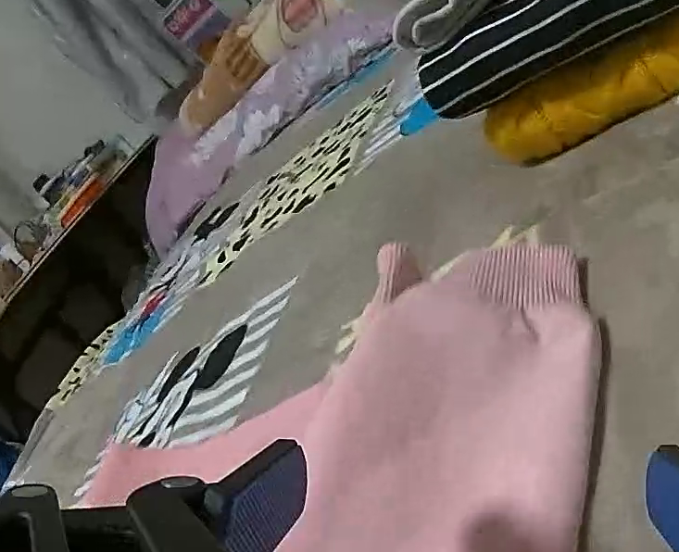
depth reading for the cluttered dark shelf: 1688 mm
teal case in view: No
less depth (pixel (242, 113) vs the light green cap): Not in the image
